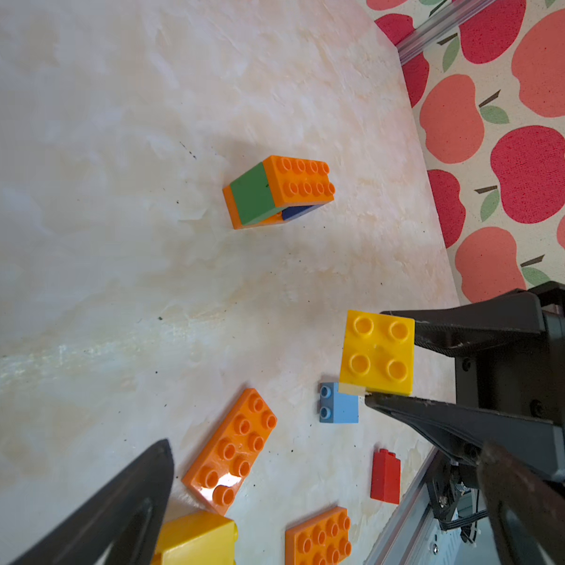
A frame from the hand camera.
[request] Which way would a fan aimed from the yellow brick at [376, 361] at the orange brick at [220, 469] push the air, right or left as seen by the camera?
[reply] left
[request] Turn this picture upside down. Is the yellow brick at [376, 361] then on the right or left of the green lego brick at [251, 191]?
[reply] left
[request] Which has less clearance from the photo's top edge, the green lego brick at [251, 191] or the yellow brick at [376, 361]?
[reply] the green lego brick
